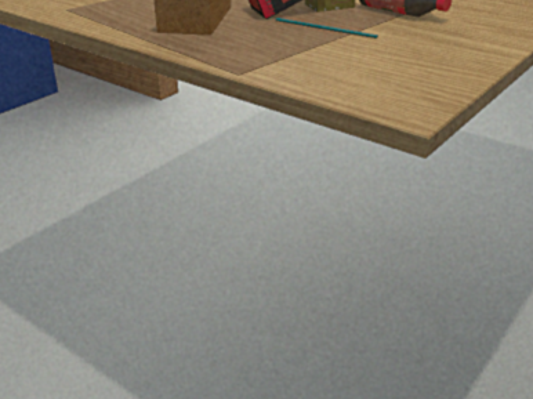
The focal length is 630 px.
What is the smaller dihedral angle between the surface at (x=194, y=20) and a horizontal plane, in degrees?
~90°
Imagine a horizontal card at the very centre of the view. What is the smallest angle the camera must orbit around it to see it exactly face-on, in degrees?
~57°
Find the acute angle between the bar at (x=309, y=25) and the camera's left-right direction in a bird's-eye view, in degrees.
~31°
